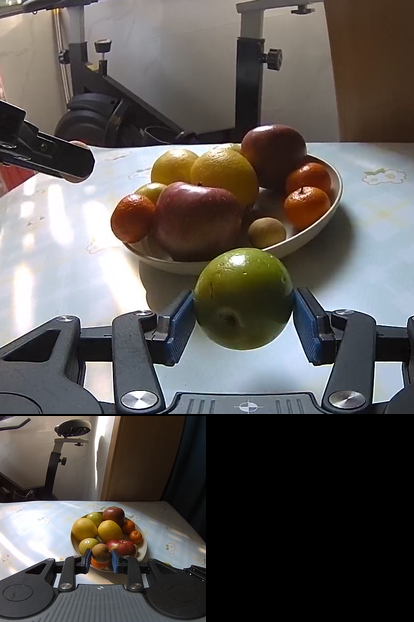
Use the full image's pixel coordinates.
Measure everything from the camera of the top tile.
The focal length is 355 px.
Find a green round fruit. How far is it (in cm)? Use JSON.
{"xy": [242, 299], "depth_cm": 12.7}
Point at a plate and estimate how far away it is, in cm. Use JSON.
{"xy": [307, 235], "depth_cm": 24.6}
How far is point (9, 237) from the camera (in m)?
0.383
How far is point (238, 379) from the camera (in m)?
0.179
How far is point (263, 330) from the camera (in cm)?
13.0
